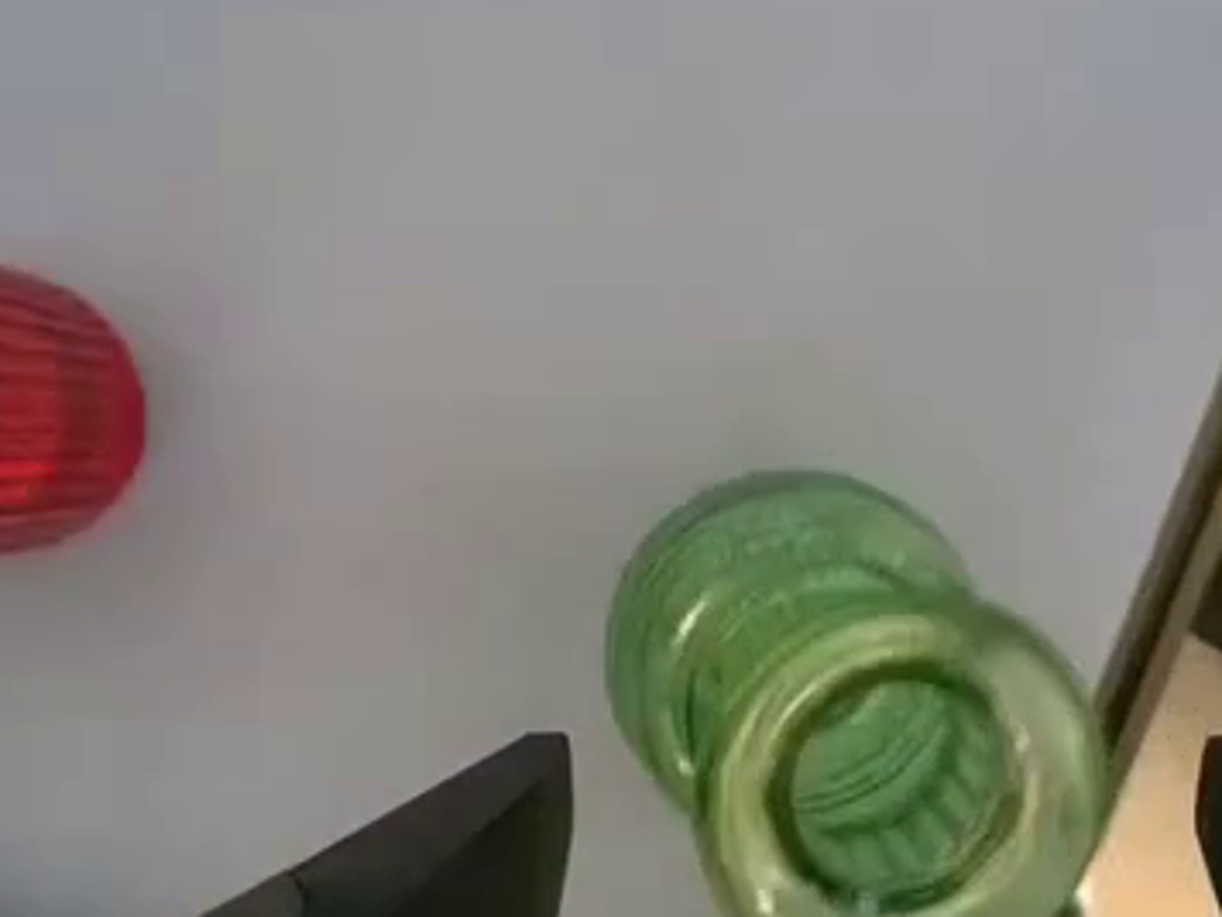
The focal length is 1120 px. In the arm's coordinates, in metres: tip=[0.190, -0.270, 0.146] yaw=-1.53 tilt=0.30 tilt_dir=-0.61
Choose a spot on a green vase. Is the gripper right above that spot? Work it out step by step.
Green vase: pixel (852, 771)
Going straight down, the gripper lands at: (828, 722)
Gap right in the picture: about 0.004 m
Gap up in the picture: about -0.007 m
Picture right, in the arm's axes = (cos(yaw), sin(yaw)) = (cos(-1.53), sin(-1.53)) = (0.041, -0.999)
Picture up, in the arm's axes = (-sin(yaw), cos(yaw)) = (0.999, 0.041)
Move = gap right * picture right + gap up * picture up = 0.004 * (0.041, -0.999) + (-0.007) * (0.999, 0.041) = (-0.007, -0.004) m
New position = tip + move = (0.190, -0.270) + (-0.007, -0.004) = (0.183, -0.274) m
Length of the move = sqrt((-0.007)^2 + (-0.004)^2) = 0.008 m
Lined up (within 0.02 m)? 0.008 < 0.02, so yes
